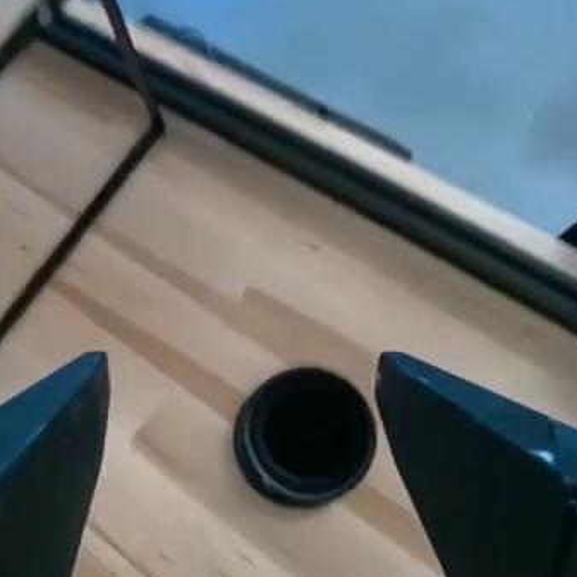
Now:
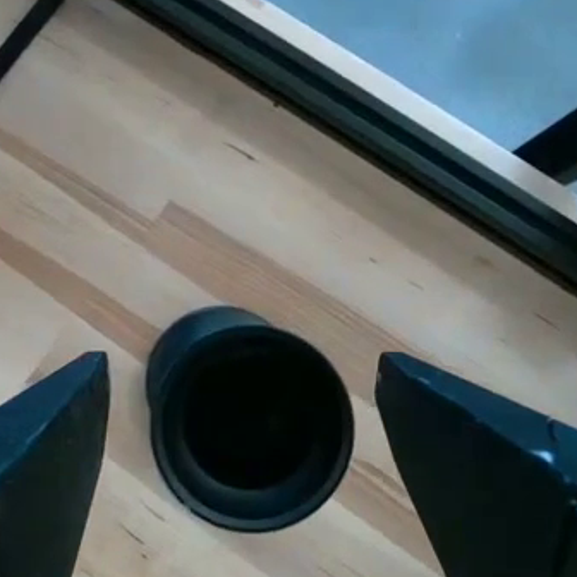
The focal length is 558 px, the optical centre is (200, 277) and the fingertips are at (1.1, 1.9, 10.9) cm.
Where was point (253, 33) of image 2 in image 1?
[312, 148]
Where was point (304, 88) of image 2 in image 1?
[356, 190]
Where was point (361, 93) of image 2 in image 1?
[405, 192]
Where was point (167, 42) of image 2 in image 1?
[247, 158]
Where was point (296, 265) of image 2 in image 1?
[360, 337]
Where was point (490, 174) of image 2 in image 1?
[526, 257]
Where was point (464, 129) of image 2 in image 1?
[503, 219]
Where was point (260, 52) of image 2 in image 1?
[318, 163]
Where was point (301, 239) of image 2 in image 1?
[362, 315]
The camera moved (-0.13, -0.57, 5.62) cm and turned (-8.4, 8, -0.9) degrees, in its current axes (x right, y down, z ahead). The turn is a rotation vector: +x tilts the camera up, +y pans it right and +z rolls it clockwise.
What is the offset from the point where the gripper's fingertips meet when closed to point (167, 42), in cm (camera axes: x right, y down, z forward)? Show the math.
Match in image 1: (247, 158)
Lens distortion: small, but there's too little parallax to triangulate reliably
Depth ≈ 28.3 cm
Right of the camera = (x − centre x) × depth ÷ focal length = (167 − 200) × 28.3 ÷ 558 = -1.7 cm
Down from the camera = (y − centre y) × depth ÷ focal length = (42 − 277) × 28.3 ÷ 558 = -11.9 cm
Offset = (right, down, depth) − fingertips = (-1.7, -11.9, 28.3) − (1.1, 1.9, 10.9) = (-2.8, -13.8, 17.4) cm
Would the fingertips close on that exact spot? no
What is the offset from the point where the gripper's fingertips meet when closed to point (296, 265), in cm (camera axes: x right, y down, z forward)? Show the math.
Match in image 1: (360, 337)
Lens distortion: small
Corrected for the turn = (360, 337) rotated by (8.4, -8, 0.9) degrees = (277, 256)
Disparity in x = 277 − 296 = -19 px
Pixels from centre = 277 − 200 = 77 px
Depth = (focal length × move right − pixels from centre × move ahead) ÷ disparity = (558 × (-0.13) − 77 × 5.62) ÷ (-19) = (-72.54 − 432.74) ÷ (-19) = -505.28 ÷ (-19) = 26.6 cm
Right of the camera = (x − centre x) × depth ÷ focal length = (296 − 200) × 26.6 ÷ 558 = 4.6 cm
Down from the camera = (y − centre y) × depth ÷ focal length = (265 − 277) × 26.6 ÷ 558 = -0.6 cm
Offset = (right, down, depth) − fingertips = (4.6, -0.6, 26.6) − (1.1, 1.9, 10.9) = (3.5, -2.5, 15.7) cm
Would the fingertips close on that exact spot? no
